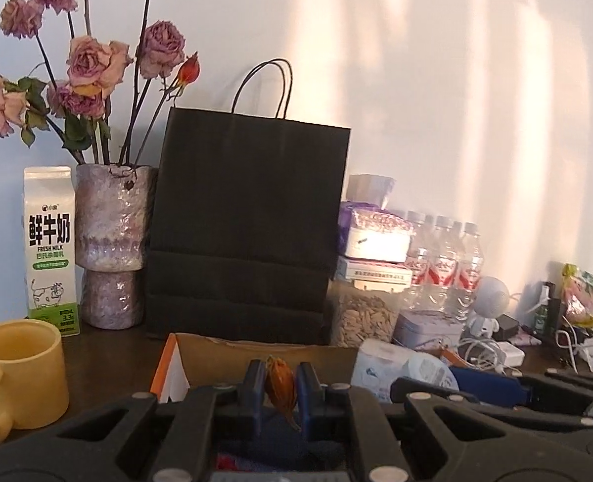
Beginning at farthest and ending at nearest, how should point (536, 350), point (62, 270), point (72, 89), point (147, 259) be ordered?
point (536, 350), point (147, 259), point (62, 270), point (72, 89)

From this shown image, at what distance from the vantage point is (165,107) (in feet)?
1.804

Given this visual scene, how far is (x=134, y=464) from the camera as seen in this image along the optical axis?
63 mm

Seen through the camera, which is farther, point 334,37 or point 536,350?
point 536,350

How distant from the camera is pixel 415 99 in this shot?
62.7cm

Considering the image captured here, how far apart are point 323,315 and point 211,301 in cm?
16.5

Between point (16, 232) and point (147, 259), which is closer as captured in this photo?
point (147, 259)

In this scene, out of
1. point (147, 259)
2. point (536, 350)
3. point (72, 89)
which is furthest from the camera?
point (536, 350)

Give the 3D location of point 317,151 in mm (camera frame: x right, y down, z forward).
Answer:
(29, -123, 497)

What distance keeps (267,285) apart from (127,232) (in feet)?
0.699

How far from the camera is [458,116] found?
0.646 meters

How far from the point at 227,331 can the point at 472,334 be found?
48.9 cm

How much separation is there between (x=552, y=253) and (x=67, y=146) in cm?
99.7

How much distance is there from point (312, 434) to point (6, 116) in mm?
475

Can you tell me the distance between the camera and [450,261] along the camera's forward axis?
25.31 inches

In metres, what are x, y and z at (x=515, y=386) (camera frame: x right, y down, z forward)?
(0.122, 0.076, 0.166)

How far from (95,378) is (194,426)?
0.380m

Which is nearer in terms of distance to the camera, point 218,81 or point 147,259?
point 147,259

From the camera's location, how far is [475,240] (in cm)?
65.5

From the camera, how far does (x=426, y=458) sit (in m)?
0.068

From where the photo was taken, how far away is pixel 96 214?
454 millimetres

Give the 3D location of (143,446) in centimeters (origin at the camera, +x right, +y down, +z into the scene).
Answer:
(-3.5, 4.6, 7.0)

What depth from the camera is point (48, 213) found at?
40.2 cm
